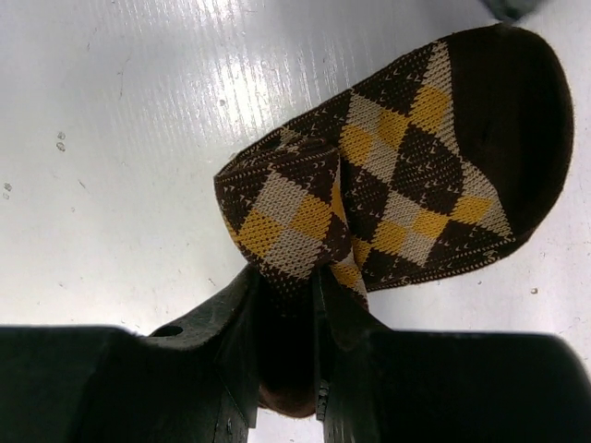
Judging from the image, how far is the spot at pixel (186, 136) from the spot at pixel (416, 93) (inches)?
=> 4
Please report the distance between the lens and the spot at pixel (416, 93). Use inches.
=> 5
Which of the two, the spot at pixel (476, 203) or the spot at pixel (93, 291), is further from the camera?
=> spot at pixel (93, 291)
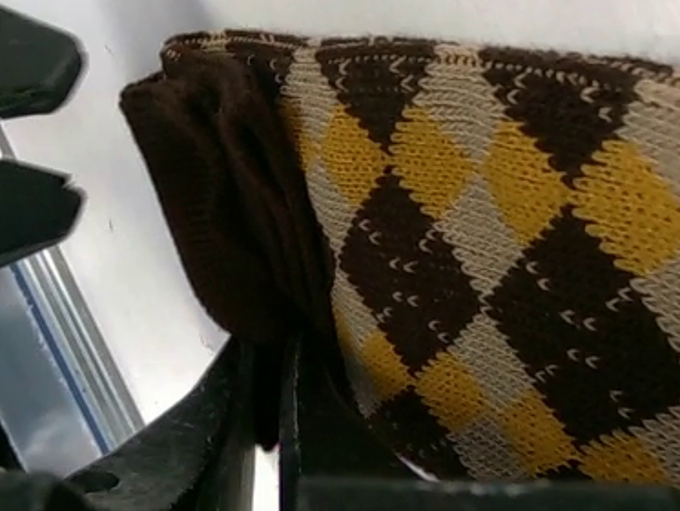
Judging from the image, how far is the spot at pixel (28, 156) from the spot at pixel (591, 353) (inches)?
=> 10
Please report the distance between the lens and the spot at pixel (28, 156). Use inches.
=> 11
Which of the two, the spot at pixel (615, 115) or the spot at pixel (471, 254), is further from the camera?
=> spot at pixel (471, 254)
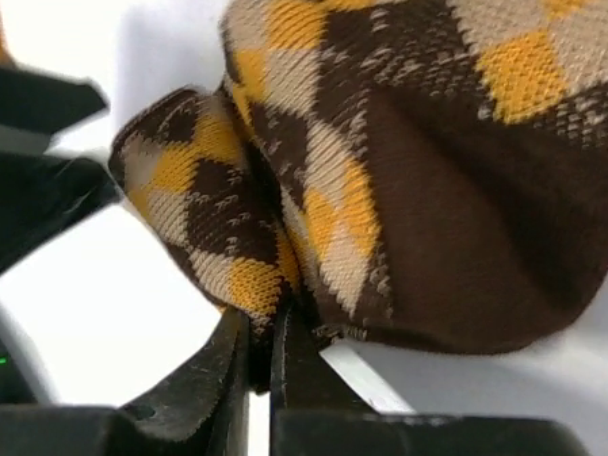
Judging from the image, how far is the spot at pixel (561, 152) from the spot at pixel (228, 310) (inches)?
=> 3
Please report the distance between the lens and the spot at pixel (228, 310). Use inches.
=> 5
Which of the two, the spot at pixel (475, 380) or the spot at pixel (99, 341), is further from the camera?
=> spot at pixel (99, 341)
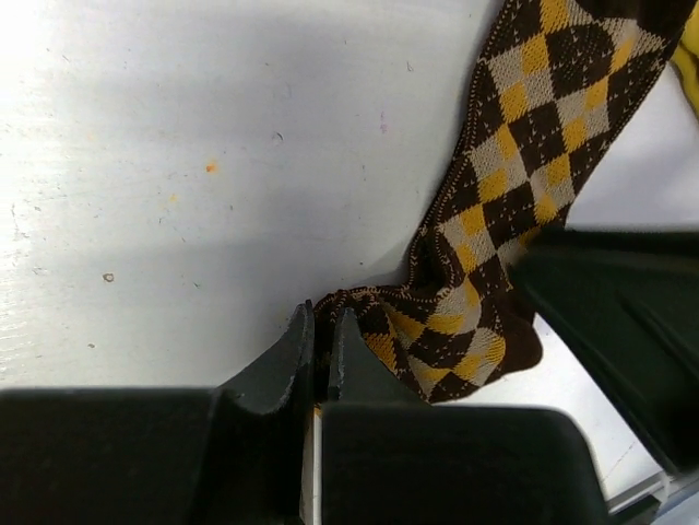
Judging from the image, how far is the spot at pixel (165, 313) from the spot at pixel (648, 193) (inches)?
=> 10
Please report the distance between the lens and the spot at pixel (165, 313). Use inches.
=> 5
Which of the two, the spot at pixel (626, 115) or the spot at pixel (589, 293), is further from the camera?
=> spot at pixel (626, 115)
